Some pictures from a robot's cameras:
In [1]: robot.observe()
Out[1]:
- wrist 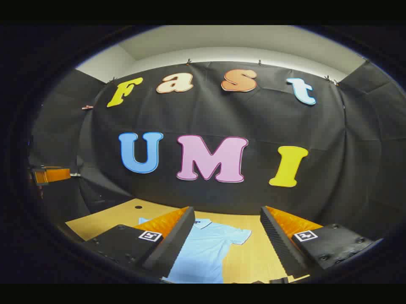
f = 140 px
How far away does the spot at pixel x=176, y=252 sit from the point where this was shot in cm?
8 cm

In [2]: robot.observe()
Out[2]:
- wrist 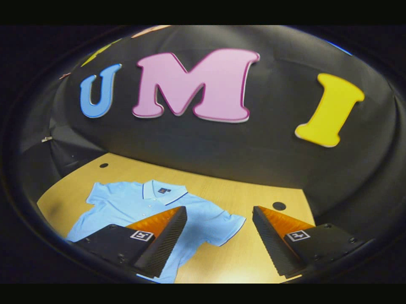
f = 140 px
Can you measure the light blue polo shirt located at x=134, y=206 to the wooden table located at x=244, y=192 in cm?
45 cm

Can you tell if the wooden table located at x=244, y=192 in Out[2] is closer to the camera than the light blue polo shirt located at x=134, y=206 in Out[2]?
no

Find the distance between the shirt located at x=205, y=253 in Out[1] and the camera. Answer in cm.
45 cm

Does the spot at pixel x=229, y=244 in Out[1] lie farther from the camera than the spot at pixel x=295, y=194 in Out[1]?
no

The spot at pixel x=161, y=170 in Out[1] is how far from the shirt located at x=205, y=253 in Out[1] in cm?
58 cm

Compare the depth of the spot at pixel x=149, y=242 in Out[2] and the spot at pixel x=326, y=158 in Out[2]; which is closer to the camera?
the spot at pixel x=149, y=242 in Out[2]

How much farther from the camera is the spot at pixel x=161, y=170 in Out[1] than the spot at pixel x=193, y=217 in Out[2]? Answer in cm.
40 cm

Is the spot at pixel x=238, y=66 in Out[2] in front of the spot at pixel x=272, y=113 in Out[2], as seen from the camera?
yes

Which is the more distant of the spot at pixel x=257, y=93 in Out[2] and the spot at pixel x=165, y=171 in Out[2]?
the spot at pixel x=165, y=171 in Out[2]

